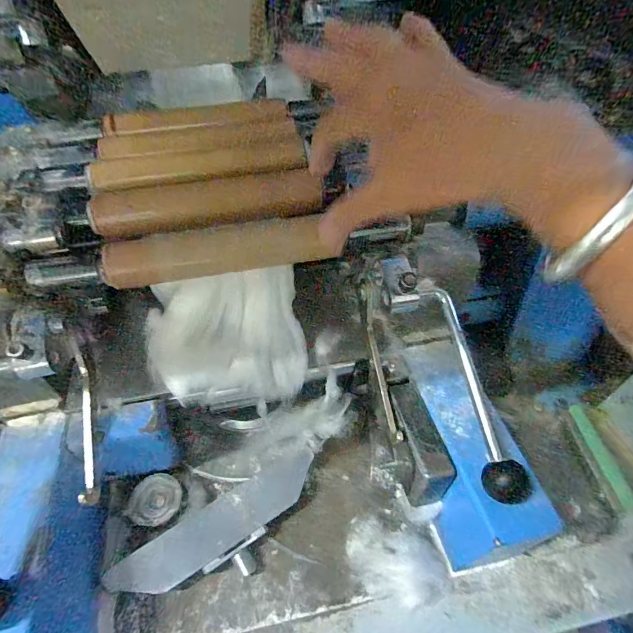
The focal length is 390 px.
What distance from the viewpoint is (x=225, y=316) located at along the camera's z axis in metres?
0.34

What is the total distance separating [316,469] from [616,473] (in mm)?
276

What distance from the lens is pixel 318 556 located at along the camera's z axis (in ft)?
1.07

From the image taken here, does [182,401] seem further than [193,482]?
No

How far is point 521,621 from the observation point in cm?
29.3

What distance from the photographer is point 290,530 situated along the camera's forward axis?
334mm

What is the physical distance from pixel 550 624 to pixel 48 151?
57.3 centimetres

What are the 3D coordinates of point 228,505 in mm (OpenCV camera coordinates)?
(-78, 166, 323)

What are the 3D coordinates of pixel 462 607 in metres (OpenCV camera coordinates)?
(0.114, 0.231, 0.295)

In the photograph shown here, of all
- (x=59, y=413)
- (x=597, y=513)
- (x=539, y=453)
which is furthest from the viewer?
(x=539, y=453)

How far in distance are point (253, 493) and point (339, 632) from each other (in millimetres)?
124

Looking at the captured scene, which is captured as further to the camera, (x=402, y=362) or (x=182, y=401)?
(x=402, y=362)

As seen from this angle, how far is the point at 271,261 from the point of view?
0.33 meters

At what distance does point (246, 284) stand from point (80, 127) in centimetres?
24.1

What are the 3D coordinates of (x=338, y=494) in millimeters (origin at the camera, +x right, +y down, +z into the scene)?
(19, 172, 362)

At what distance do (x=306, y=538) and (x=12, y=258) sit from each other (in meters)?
0.32

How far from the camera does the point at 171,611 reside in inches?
11.38

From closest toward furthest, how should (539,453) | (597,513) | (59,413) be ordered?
(59,413)
(597,513)
(539,453)

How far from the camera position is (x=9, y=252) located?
270mm

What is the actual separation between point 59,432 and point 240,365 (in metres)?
0.15

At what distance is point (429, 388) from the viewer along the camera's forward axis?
0.33m

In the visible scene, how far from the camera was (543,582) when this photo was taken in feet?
1.02
